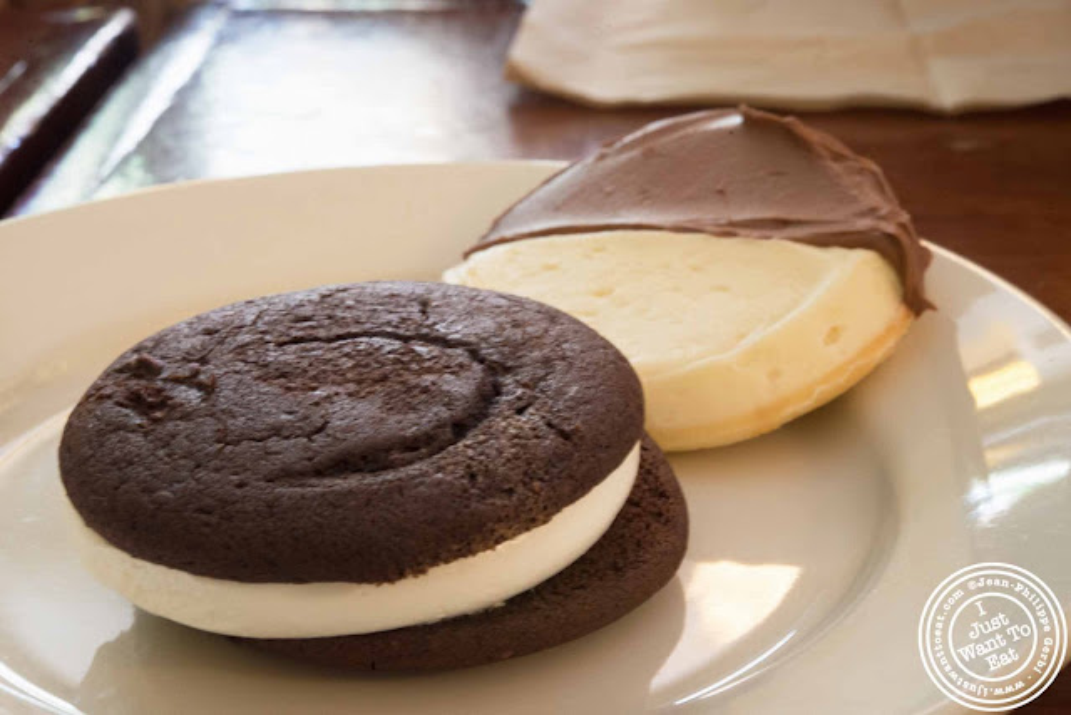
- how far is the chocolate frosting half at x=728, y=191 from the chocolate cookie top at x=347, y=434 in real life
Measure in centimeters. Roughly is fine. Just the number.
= 11
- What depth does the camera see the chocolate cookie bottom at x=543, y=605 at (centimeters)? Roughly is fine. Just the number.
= 24
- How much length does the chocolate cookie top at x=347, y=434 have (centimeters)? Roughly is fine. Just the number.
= 8
